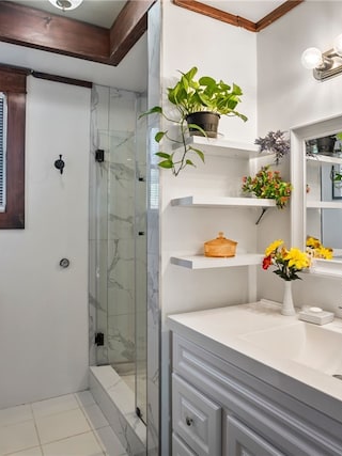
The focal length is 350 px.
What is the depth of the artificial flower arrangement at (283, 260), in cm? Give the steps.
Edge pixels: (265, 248), (307, 269)
Actual size: about 20.7 cm
Size in the image = sqrt((307 - 265)^2 + (269 - 248)^2) = 47 px
Distance from the camera = focal length * actual size / size in the image = 350 * 20.7 / 47 = 154.1 cm
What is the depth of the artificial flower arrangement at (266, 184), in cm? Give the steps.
Edge pixels: (243, 178), (290, 198)
Actual size: about 25.0 cm
Size in the image = sqrt((290 - 243)^2 + (198 - 178)^2) = 51 px
Distance from the camera = focal length * actual size / size in the image = 350 * 25.0 / 51 = 171.6 cm
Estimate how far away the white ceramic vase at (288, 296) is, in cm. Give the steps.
Edge pixels: (288, 280), (288, 316)
Actual size: about 16.0 cm
Size in the image = 316 - 280 = 36 px
Distance from the camera = focal length * actual size / size in the image = 350 * 16.0 / 36 = 155.6 cm
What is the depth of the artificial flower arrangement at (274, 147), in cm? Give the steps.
Edge pixels: (254, 143), (290, 143)
Actual size: about 17.0 cm
Size in the image = 290 - 254 = 36 px
Distance from the camera = focal length * actual size / size in the image = 350 * 17.0 / 36 = 165.3 cm
